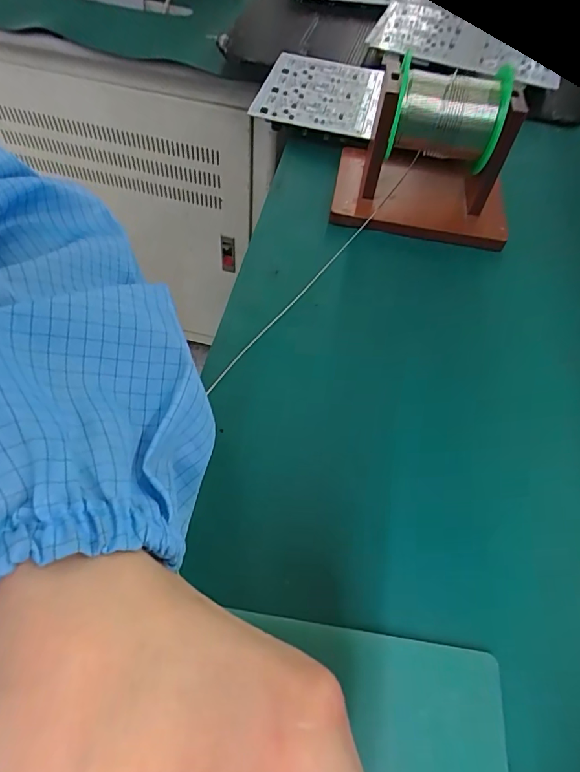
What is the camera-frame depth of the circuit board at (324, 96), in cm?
43.6
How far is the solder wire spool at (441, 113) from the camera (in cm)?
32.8
